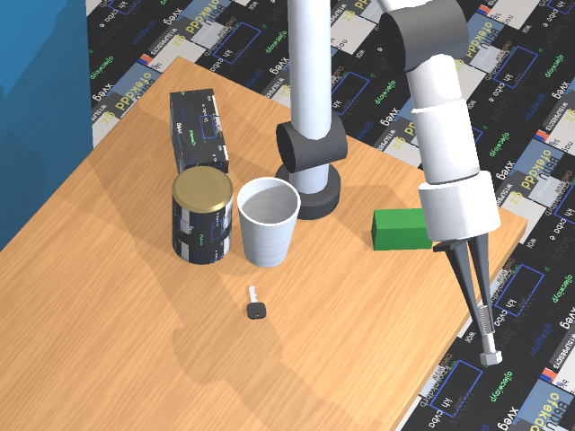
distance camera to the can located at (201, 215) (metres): 2.1
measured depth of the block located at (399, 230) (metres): 2.2
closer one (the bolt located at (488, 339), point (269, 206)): bolt located at (488, 339)
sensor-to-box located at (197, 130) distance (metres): 2.2
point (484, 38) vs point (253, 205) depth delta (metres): 1.2
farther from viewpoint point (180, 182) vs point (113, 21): point (113, 21)
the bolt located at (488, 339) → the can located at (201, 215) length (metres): 0.4
